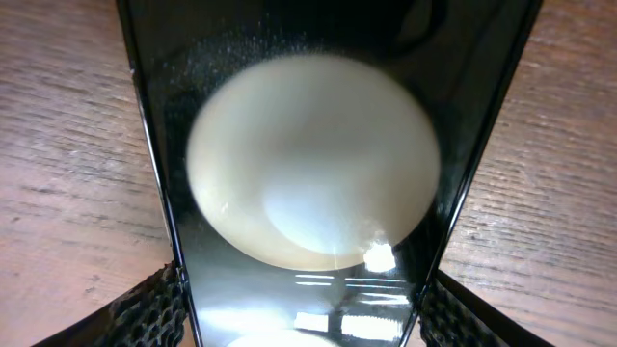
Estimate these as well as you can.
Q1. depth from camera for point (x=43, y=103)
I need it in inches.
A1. 3

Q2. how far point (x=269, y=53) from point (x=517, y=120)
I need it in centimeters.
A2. 6

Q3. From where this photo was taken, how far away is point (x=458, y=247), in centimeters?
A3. 9

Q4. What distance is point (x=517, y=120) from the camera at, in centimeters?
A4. 7

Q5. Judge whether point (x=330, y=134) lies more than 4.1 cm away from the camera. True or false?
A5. True.

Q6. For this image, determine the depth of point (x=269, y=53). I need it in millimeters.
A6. 68

